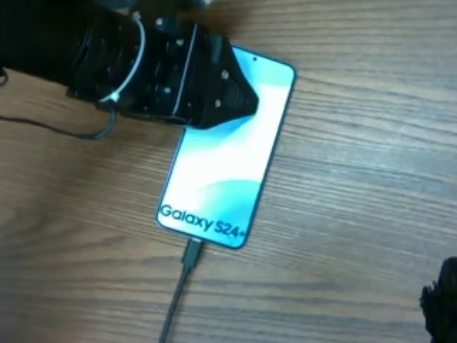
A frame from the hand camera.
Query: What is the projected distance from the fingertips to the phone located at (215, 178) along the approach direction? A rough figure will do. Don't use digits.
Result: Twenty-six centimetres.
